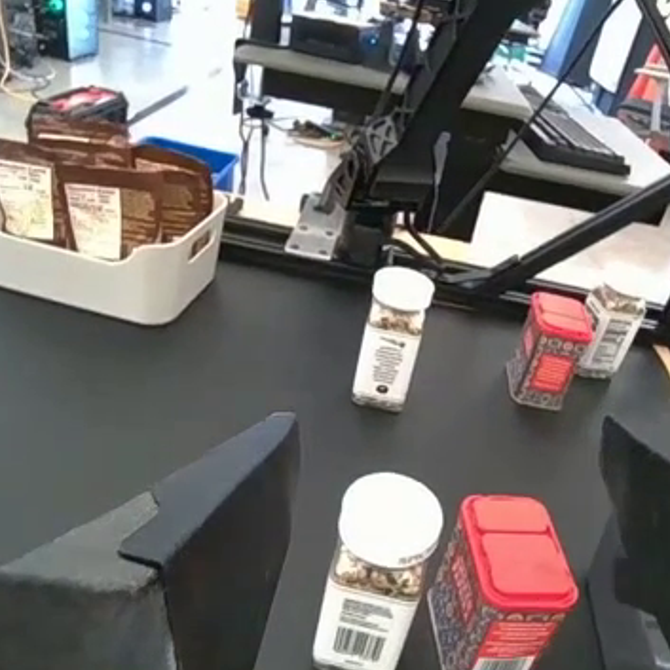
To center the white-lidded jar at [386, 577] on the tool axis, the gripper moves 1.3 cm left and 12.9 cm down.
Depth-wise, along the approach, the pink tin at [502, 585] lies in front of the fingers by 12.9 cm.
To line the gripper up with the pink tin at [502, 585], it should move 3.9 cm right and 14.3 cm down.
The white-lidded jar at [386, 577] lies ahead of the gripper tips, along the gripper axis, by 11.8 cm.
